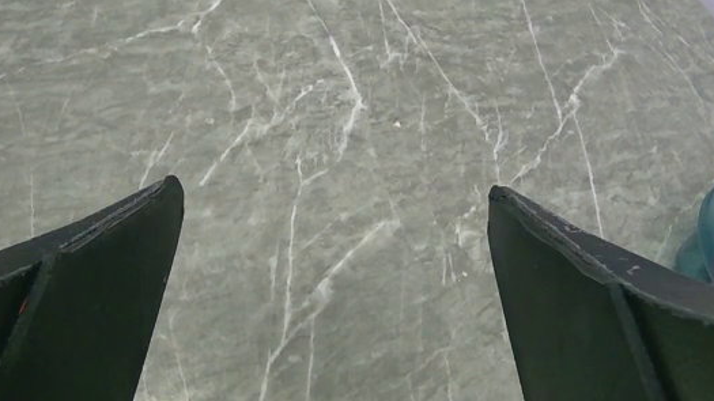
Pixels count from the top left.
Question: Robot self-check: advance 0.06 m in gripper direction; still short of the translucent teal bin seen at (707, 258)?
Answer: Yes

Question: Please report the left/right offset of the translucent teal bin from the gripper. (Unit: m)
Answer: Right 0.295 m

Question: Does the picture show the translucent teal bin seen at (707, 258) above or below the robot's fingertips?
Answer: Below

